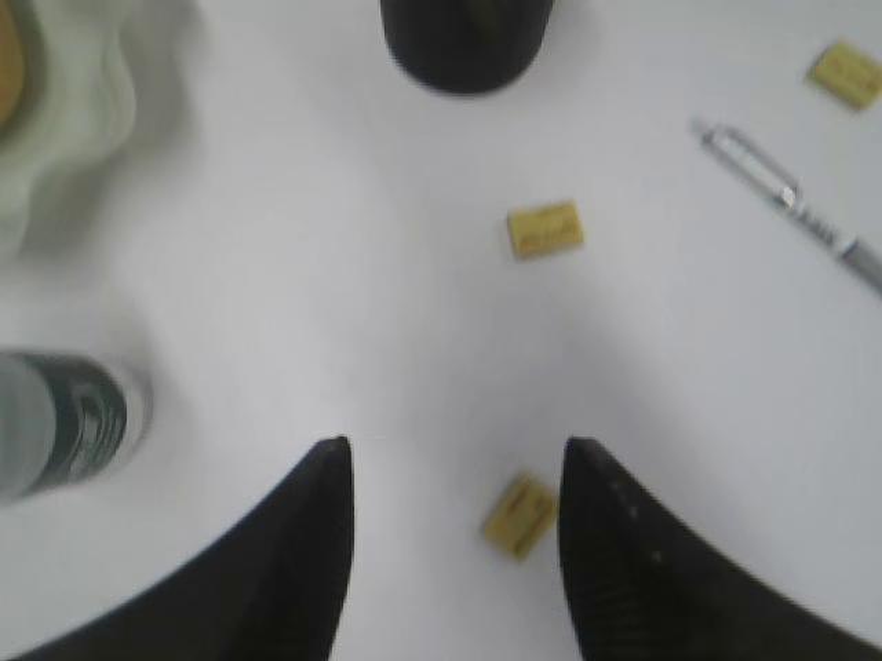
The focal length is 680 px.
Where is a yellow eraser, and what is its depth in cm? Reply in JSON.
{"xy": [518, 515], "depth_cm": 29.1}
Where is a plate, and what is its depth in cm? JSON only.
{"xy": [70, 126], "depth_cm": 30.6}
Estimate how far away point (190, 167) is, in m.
0.314
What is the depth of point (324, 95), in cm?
31.9
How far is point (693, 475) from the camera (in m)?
0.303
